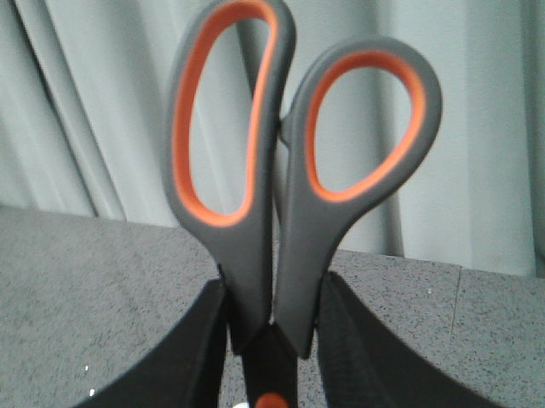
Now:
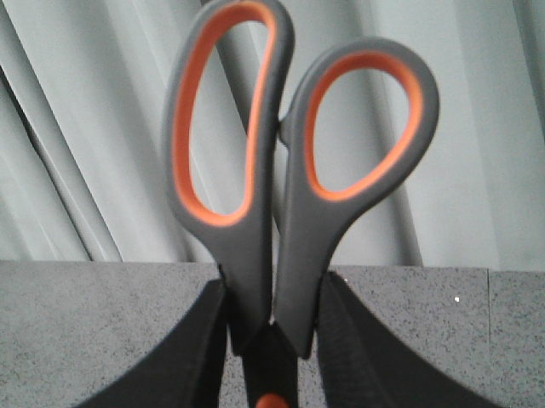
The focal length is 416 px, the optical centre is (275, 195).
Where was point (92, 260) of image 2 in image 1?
[97, 216]
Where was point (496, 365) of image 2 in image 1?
[454, 353]
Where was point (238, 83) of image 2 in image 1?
[251, 70]
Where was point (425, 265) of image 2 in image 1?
[406, 256]
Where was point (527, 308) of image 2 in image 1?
[488, 306]
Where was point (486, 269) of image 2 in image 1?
[459, 267]
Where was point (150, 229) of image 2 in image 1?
[155, 195]
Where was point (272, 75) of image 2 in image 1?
moved
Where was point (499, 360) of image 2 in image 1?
[456, 350]
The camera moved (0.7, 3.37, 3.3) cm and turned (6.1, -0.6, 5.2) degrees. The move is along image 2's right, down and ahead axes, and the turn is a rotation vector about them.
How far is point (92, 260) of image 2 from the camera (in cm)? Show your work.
In image 1: (97, 216)
Lens distortion: small
Corrected for the turn = (97, 216) rotated by (-6.1, 0.6, -5.2) degrees = (104, 277)
Shift in y = 277 - 260 = 17 px
Pixels from centre = 277 - 195 = 82 px
Depth = (focal length * move down - pixels from centre * move ahead) / shift = (416 * 3.37 - 82 * 3.3) / 17 = (1401.92 - 270.6) / 17 = 1131.32 / 17 = 66.5 cm
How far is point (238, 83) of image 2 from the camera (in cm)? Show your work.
In image 1: (251, 70)
Lens distortion: small
Corrected for the turn = (251, 70) rotated by (-6.1, 0.6, -5.2) degrees = (247, 119)
Shift in y = 119 - 83 = 36 px
Pixels from centre = 119 - 195 = -76 px
Depth = (focal length * move down - pixels from centre * move ahead) / shift = (416 * 3.37 - (-76) * 3.3) / 36 = (1401.92 - (-250.8)) / 36 = 1652.72 / 36 = 45.9 cm
